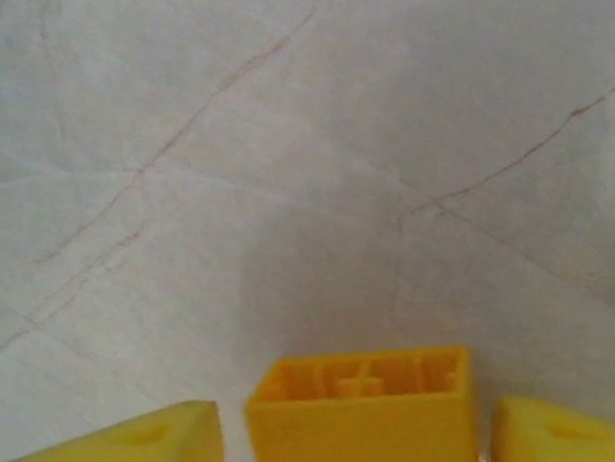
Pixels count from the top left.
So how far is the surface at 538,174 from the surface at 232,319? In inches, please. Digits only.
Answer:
2
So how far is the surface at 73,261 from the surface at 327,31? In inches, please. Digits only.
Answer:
2
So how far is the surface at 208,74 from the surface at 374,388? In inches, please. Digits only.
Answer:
2
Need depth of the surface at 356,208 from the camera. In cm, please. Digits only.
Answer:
9
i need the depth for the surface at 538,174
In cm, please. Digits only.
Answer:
9
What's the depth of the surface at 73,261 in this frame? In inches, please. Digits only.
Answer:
4
